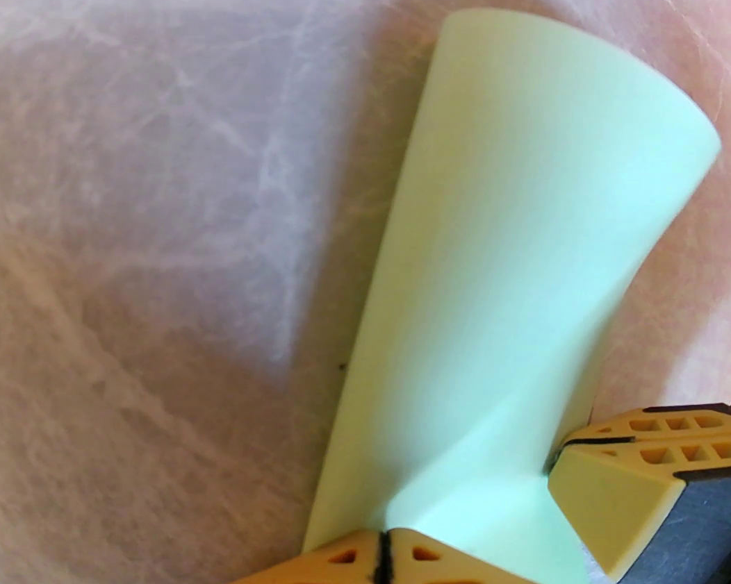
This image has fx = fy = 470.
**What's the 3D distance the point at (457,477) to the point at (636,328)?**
Between the point at (457,477) and the point at (636,328), the distance is 8.4 centimetres.

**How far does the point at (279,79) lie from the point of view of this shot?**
The camera sees the point at (279,79) at a depth of 5.9 centimetres.

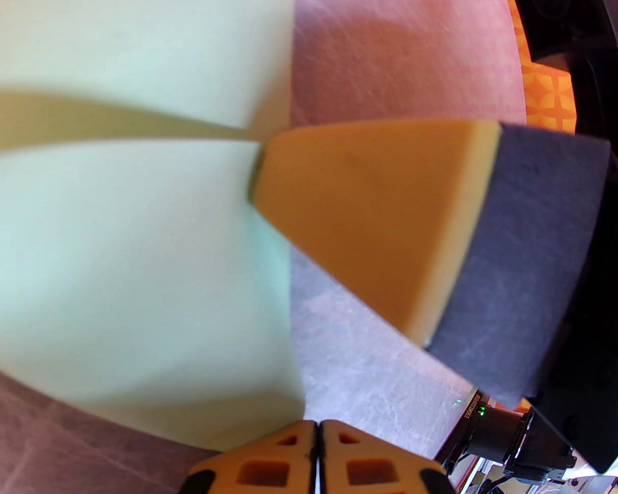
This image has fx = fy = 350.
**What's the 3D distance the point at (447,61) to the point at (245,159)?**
Between the point at (447,61) and the point at (245,159), the distance is 13.4 centimetres.

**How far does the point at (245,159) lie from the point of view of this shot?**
The camera sees the point at (245,159) at a depth of 6.8 centimetres.

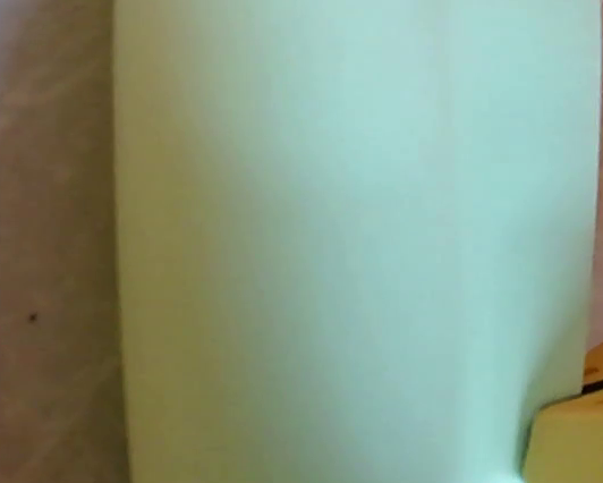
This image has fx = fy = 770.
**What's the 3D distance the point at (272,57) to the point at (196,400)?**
Between the point at (272,57) and the point at (196,400), the distance is 3.5 centimetres.

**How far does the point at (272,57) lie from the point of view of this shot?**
The camera sees the point at (272,57) at a depth of 7.2 centimetres.

